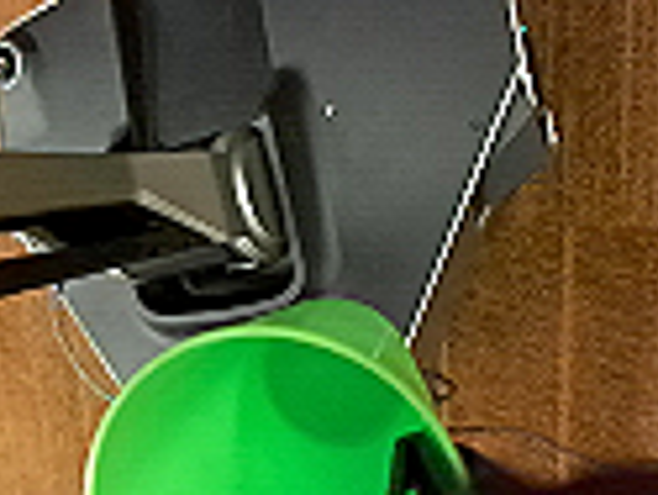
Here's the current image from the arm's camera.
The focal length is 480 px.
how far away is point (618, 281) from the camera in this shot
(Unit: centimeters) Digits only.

66.5

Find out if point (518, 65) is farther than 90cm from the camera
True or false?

False

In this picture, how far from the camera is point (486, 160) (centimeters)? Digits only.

40.6

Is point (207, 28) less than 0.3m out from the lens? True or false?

False

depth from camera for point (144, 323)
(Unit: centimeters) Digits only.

56.3

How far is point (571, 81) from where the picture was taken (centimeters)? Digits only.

63.6

